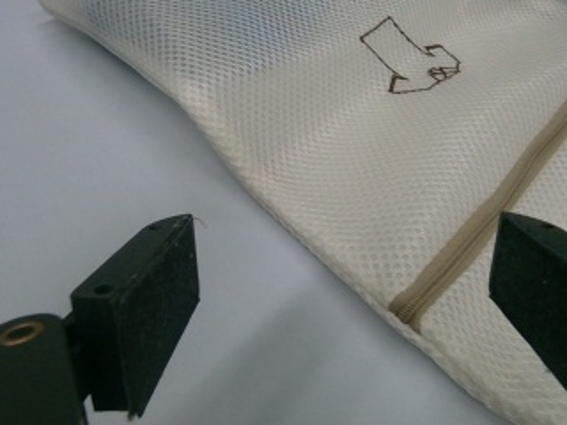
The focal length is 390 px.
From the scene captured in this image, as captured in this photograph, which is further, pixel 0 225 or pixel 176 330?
pixel 0 225

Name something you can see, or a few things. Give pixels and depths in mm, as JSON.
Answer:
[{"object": "counter", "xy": [43, 151], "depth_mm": 198}]

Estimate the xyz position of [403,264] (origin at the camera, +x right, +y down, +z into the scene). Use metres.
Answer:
(0.049, 0.021, 0.153)

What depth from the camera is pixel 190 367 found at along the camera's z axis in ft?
0.449

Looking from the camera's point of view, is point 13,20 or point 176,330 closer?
point 176,330

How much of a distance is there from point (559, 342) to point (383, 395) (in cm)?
7.0

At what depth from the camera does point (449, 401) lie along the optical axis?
129mm

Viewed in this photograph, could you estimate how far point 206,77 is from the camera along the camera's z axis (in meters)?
0.181

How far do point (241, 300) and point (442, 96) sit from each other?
0.161 metres

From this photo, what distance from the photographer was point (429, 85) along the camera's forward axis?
222 mm

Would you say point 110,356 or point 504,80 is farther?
point 504,80

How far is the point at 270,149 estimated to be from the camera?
18.3 centimetres

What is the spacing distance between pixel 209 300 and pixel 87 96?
0.147m

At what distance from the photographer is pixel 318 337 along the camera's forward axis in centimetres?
14.3

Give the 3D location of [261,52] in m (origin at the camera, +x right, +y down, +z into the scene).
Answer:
(-0.011, -0.082, 0.197)

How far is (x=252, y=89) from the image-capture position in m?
0.188

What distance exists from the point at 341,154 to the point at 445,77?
95 mm

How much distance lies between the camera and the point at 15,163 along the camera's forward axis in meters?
0.193
